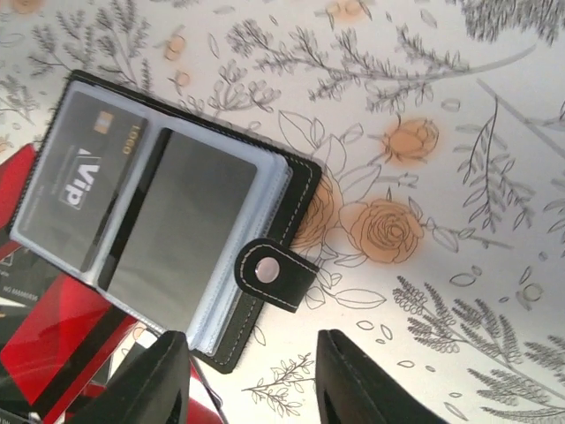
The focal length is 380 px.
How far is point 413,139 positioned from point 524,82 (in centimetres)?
4.5

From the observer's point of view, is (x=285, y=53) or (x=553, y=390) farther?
(x=285, y=53)

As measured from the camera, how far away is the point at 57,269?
0.203 m

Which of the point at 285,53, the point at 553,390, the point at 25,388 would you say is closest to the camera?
the point at 553,390

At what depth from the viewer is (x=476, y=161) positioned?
0.157 m

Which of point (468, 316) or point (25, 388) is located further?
point (25, 388)

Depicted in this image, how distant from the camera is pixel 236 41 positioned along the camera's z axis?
0.187m

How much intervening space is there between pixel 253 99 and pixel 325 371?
13.3 cm

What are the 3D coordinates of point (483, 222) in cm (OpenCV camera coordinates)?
(7.8, 0.4, 15.5)

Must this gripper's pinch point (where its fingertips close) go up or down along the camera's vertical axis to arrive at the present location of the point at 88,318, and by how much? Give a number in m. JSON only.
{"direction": "down", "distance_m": 0.023}

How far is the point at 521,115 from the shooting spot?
15.5cm

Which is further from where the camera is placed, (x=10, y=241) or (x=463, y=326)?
(x=10, y=241)

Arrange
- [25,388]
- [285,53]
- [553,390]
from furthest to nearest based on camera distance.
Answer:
[25,388], [285,53], [553,390]

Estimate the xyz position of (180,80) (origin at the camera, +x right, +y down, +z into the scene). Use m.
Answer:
(-0.053, -0.068, 0.193)

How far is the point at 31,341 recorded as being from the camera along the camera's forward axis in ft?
0.665

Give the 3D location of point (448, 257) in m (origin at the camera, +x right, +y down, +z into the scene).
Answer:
(0.066, 0.018, 0.157)

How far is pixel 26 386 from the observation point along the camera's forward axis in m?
0.201

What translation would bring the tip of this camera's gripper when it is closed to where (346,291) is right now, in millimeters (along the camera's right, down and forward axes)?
(33, -1, 70)

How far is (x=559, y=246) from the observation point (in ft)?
0.486

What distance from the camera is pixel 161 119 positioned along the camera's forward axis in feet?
0.598

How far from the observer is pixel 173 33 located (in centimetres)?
19.7

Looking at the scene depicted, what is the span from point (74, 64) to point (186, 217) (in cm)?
12.5

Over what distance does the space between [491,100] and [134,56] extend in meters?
0.175

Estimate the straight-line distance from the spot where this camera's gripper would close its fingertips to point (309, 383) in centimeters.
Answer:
8.3

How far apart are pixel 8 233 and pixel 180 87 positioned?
0.137 meters

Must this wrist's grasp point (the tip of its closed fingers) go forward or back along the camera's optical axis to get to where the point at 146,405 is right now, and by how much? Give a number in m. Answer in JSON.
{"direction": "back", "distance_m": 0.032}

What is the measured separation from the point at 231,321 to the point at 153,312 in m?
0.038
